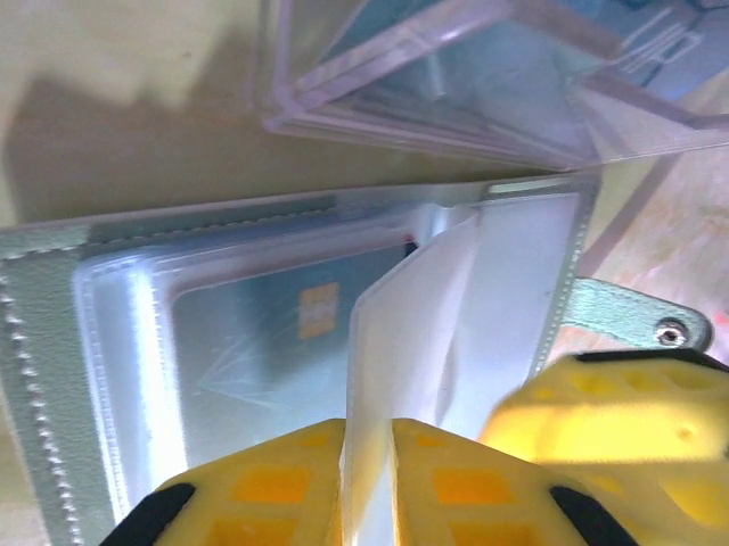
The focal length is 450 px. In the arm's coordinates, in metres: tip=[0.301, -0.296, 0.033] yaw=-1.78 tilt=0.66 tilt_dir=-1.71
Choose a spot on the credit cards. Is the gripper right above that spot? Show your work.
Credit cards: pixel (286, 330)
Going straight down, the gripper lands at: (369, 412)
Gap right in the picture ≈ -0.014 m
Gap up in the picture ≈ 0.023 m
Picture right, in the arm's axes = (cos(yaw), sin(yaw)) = (cos(-1.78), sin(-1.78)) = (-0.208, -0.978)
Picture up, in the arm's axes = (-sin(yaw), cos(yaw)) = (0.978, -0.208)
Move = gap right × picture right + gap up × picture up = -0.014 × (-0.208, -0.978) + 0.023 × (0.978, -0.208) = (0.025, 0.009) m
Goal = tip + move = (0.301, -0.296) + (0.025, 0.009) = (0.326, -0.287) m
Distance to move = √(0.025² + 0.009²) = 0.027 m
Lined up (within 0.02 m)? 0.027 ≥ 0.02, so no
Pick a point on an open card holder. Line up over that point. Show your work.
Open card holder: pixel (46, 342)
Going straight down, the gripper lands at: (369, 412)
Gap right in the picture ≈ -0.050 m
Gap up in the picture ≈ 0.027 m
Picture right, in the arm's axes = (cos(yaw), sin(yaw)) = (cos(-1.78), sin(-1.78)) = (-0.208, -0.978)
Picture up, in the arm's axes = (-sin(yaw), cos(yaw)) = (0.978, -0.208)
Move = gap right × picture right + gap up × picture up = -0.050 × (-0.208, -0.978) + 0.027 × (0.978, -0.208) = (0.037, 0.043) m
Goal = tip + move = (0.301, -0.296) + (0.037, 0.043) = (0.338, -0.253) m
Distance to move = √(0.037² + 0.043²) = 0.057 m
Lined up before moving (within 0.02 m)? 0.057 ≥ 0.02, so no
